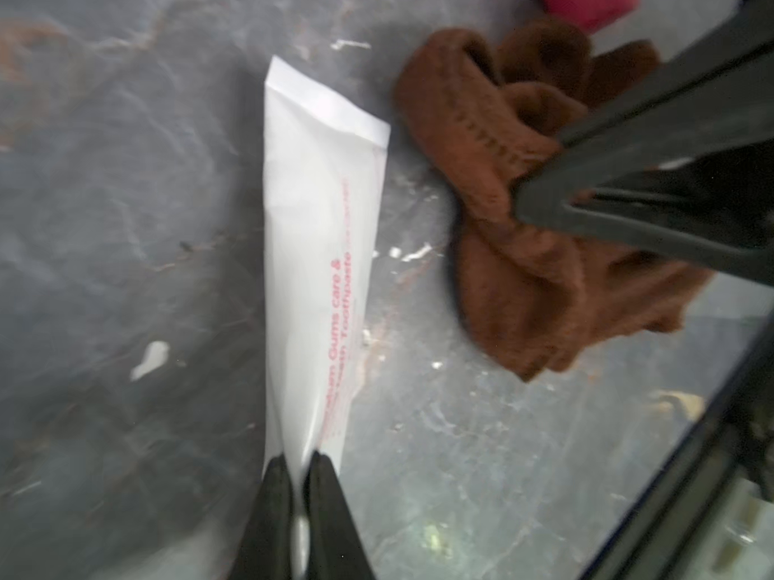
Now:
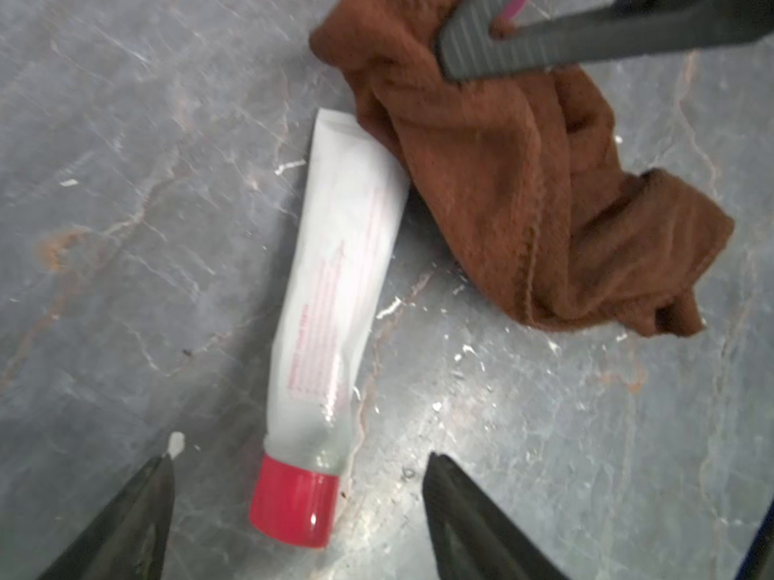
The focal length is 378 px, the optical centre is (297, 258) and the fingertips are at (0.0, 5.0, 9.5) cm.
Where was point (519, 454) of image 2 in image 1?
[492, 421]
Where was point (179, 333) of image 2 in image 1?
[179, 220]
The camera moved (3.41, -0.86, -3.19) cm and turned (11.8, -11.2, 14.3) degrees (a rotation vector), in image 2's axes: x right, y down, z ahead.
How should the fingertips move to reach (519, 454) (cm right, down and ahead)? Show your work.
Match in image 1: (492, 421)
Lens distortion: small
Corrected for the turn = (492, 421) rotated by (-11.8, 11.2, -14.3) degrees = (687, 477)
Parallax in x = 687 - 519 = 168 px
Pixels from centre = 687 - 297 = 390 px
Depth = (focal length * move right - pixels from centre * move ahead) / parallax = (378 * 3.41 - 390 * (-3.19)) / 168 = (1288.98 - (-1244.1)) / 168 = 2533.08 / 168 = 15.1 cm
Right of the camera: about 8.9 cm
Down from the camera: about 7.4 cm
From the fingertips = (right, down, depth) - fingertips = (8.9, 7.4, 15.1) - (0.0, 5.0, 9.5) = (8.9, 2.4, 5.6) cm
Between the fingers? no
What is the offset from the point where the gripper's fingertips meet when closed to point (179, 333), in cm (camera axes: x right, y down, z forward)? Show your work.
Match in image 1: (179, 220)
Lens distortion: small
Corrected for the turn = (179, 220) rotated by (-11.8, 11.2, -14.3) degrees = (259, 318)
Parallax in x = 259 - 179 = 80 px
Pixels from centre = 259 - 297 = -38 px
Depth = (focal length * move right - pixels from centre * move ahead) / parallax = (378 * 3.41 - (-38) * (-3.19)) / 80 = (1288.98 - 121.22) / 80 = 1167.76 / 80 = 14.6 cm
Right of the camera: about -4.6 cm
Down from the camera: about 2.7 cm
From the fingertips = (right, down, depth) - fingertips = (-4.6, 2.7, 14.6) - (0.0, 5.0, 9.5) = (-4.6, -2.3, 5.1) cm
Between the fingers? no
